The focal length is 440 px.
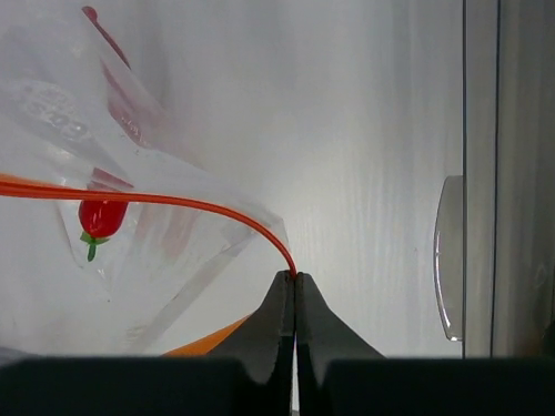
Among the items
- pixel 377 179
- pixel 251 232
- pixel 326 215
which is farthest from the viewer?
pixel 251 232

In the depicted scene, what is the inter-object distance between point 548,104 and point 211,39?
0.231 meters

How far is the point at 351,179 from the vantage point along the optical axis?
1.033ft

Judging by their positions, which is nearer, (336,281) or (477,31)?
(477,31)

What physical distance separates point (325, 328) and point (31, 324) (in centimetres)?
52.5

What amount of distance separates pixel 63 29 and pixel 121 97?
74mm

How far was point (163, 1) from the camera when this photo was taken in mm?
332

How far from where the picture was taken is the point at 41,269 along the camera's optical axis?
1.557 ft

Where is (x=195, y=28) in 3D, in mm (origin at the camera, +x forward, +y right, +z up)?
(328, -60, 132)

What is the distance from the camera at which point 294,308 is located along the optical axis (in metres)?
0.107

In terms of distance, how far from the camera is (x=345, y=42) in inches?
11.41

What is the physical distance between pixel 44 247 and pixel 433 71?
411 mm

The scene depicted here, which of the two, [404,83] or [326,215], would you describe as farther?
[326,215]

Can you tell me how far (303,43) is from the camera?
301mm

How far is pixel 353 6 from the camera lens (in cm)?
28.2

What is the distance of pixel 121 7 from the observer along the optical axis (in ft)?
1.137

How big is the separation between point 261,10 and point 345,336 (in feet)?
0.893

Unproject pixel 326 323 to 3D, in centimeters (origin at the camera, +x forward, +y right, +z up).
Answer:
(9.6, 1.1, -2.6)

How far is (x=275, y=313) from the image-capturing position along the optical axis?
103mm

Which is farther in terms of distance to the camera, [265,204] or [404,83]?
[265,204]

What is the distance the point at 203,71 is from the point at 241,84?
33 millimetres

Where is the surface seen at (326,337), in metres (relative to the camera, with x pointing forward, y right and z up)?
(0.088, 0.010, -0.027)

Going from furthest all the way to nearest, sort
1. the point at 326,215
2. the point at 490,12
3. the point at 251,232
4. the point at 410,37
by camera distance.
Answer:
the point at 251,232
the point at 326,215
the point at 410,37
the point at 490,12
